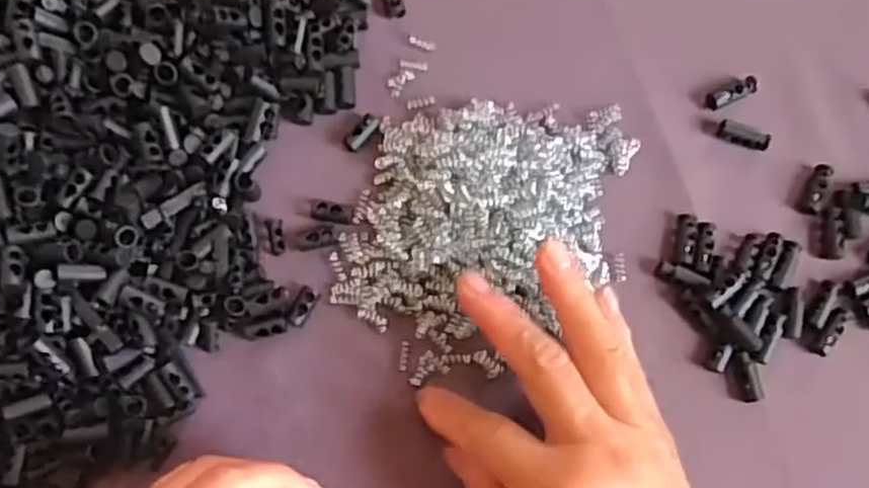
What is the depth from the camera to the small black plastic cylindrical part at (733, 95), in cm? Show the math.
Edges: (702, 104), (756, 79)
Actual size across the view ≈ 2.9 cm
Size in the image = √((756 − 702)² + (104 − 79)²) = 60 px
Focal length ≈ 740 px
Depth = focal length × actual size / size in the image = 740 × 2.9 / 60 = 35.8 cm
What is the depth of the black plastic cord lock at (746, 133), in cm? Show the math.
Edges: (714, 126), (770, 144)
Actual size across the view ≈ 2.9 cm
Size in the image = √((770 − 714)² + (144 − 126)²) = 59 px
Depth = focal length × actual size / size in the image = 740 × 2.9 / 59 = 36.4 cm
